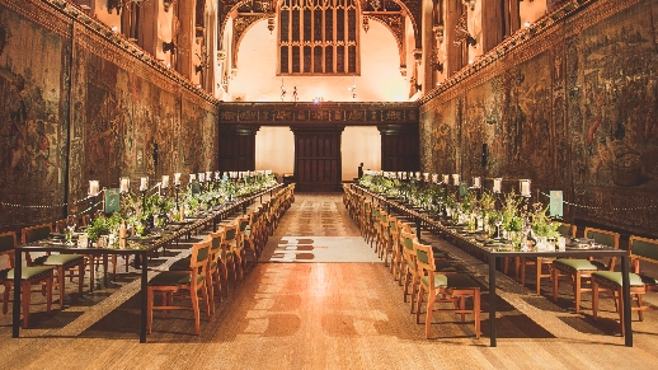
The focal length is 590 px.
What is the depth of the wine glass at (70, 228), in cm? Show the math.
Endpoints: (71, 215), (69, 244)
Real size: about 31.3 cm
Size in pixels = sqrt((71 - 69)^2 + (244 - 215)^2) = 29 px
Depth = focal length * real size / size in pixels = 590 * 31.3 / 29 = 636.8 cm
